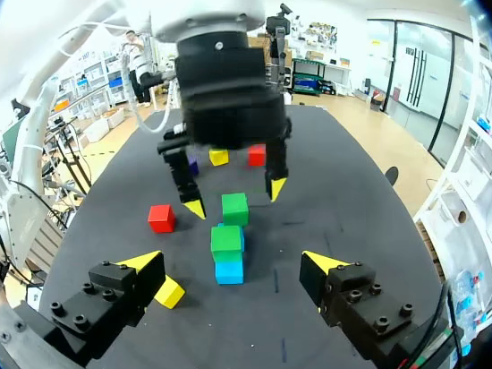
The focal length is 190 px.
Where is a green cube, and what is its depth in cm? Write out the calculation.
Pixel: (234, 203)
Edge pixels: (223, 210), (248, 210)
Apparent size = 248 - 223 = 25 px
Actual size: about 2.9 cm
Distance = focal length * actual size / apparent size = 190 * 2.9 / 25 = 22.0 cm
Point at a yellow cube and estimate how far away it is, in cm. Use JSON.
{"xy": [171, 292], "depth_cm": 16.9}
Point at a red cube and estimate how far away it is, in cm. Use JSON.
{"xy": [160, 217], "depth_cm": 24.6}
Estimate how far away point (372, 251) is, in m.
0.222
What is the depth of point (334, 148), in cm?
42.8
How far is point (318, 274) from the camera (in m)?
0.076
